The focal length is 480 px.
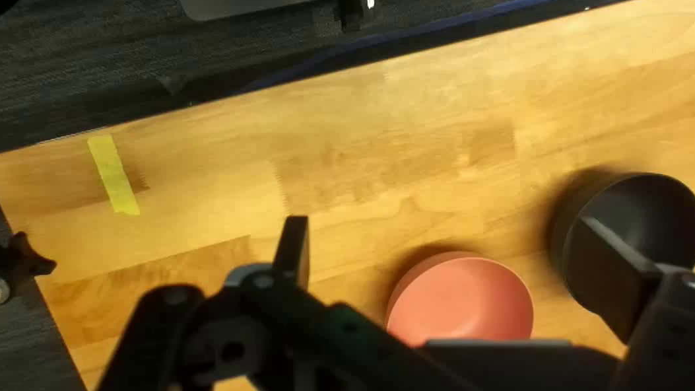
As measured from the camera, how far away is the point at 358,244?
0.567m

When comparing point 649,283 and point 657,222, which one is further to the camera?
point 657,222

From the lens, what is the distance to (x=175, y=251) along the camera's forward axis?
0.538 m

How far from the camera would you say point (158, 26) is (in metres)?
1.221

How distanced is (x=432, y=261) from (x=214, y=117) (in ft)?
0.921

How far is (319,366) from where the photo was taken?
93 millimetres

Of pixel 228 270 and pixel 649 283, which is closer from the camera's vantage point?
pixel 649 283

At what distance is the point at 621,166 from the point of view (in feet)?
1.926

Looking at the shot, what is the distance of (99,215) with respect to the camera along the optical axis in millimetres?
516

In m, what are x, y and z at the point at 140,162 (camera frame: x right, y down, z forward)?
(-0.217, -0.034, 0.507)

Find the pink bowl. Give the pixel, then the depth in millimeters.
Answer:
[461, 299], 602 millimeters

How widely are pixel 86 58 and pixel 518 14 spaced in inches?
44.45

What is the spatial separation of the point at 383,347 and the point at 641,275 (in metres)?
0.080

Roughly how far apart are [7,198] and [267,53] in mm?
876

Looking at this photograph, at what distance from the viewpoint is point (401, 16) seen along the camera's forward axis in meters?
1.297

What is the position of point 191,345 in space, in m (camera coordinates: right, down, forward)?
(-0.031, 0.030, 0.097)

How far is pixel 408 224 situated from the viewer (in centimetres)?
56.8

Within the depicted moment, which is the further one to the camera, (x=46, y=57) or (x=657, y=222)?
(x=46, y=57)
